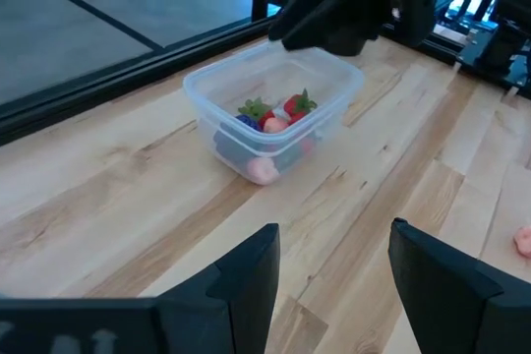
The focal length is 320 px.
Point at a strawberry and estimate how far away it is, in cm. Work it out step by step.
Position in the image: (298, 103)
Endpoints: (287, 114), (309, 98)
Span in the image = sqrt((309 - 287)^2 + (114 - 98)^2) = 27 px
Physical span: about 3.3 cm
Depth = focal length * physical span / span in the image = 320 * 3.3 / 27 = 39.1 cm
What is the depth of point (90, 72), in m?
1.835
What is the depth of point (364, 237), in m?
0.311
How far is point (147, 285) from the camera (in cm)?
24.7
